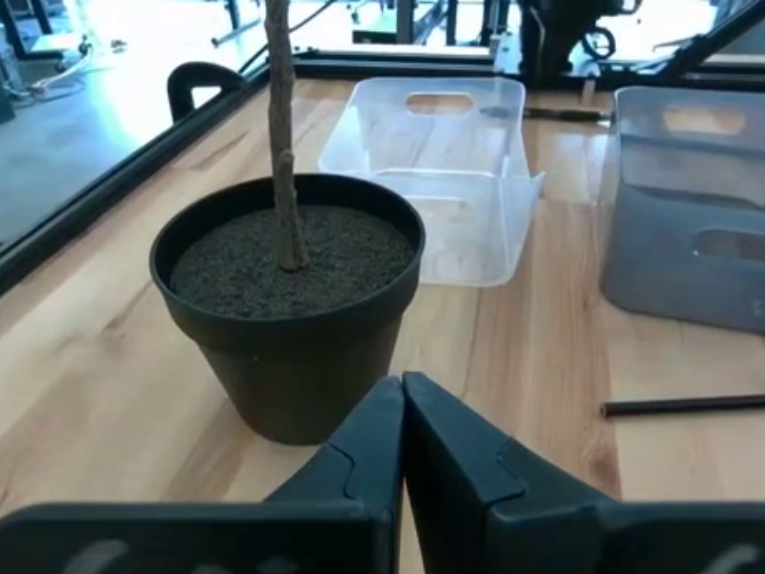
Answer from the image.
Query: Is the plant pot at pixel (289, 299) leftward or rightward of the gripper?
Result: left
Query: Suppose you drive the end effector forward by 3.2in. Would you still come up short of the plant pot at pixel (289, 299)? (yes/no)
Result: Yes
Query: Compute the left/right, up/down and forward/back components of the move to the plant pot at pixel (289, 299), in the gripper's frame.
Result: Left 1.4in, down 0.9in, forward 4.8in
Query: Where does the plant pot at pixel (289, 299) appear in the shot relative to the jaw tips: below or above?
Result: Above
